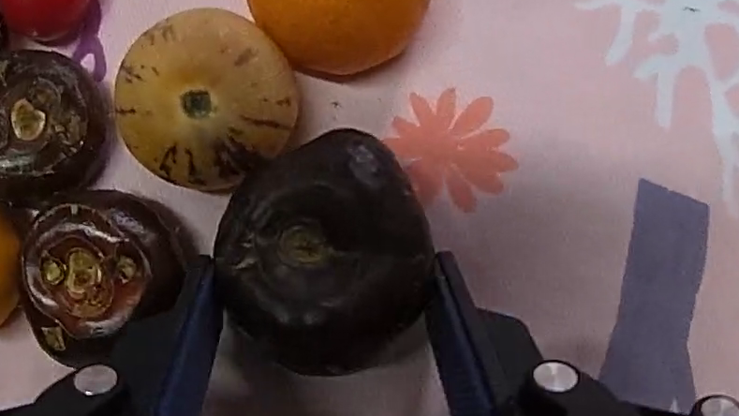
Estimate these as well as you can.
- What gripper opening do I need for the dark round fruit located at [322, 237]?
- 4.4 centimeters
